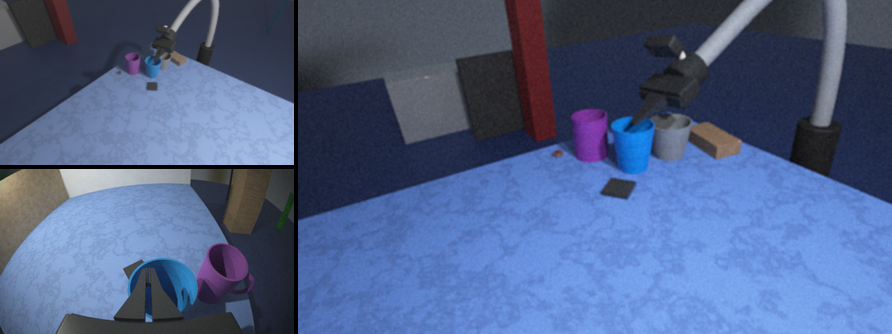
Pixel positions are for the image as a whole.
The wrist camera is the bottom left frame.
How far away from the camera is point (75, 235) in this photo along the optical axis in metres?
0.40

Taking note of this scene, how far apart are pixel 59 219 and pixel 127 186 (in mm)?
552

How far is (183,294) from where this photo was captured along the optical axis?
165 millimetres

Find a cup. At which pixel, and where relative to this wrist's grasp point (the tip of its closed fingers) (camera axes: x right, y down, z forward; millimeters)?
(170, 281), offset (37, 27, 49)

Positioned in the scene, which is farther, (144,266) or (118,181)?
(118,181)

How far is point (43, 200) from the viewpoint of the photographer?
2.022 ft

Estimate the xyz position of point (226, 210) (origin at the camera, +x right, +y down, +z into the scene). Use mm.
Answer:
(1145, -584, 1340)

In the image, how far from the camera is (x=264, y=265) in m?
0.87

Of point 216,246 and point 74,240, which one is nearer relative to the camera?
point 216,246

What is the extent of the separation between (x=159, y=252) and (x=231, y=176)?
271.7 centimetres

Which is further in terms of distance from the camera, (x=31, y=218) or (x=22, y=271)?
(x=31, y=218)

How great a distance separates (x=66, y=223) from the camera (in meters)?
0.50

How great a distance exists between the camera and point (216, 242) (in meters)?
0.30

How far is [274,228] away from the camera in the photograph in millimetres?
1319

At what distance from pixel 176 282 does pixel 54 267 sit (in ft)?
1.18

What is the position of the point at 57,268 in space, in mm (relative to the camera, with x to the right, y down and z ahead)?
(-279, 55, 287)

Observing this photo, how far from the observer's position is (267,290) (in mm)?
677

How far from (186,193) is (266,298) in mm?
1220

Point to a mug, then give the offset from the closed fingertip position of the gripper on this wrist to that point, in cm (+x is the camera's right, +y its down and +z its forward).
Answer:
(226, 267), offset (15.6, 0.9, 5.6)
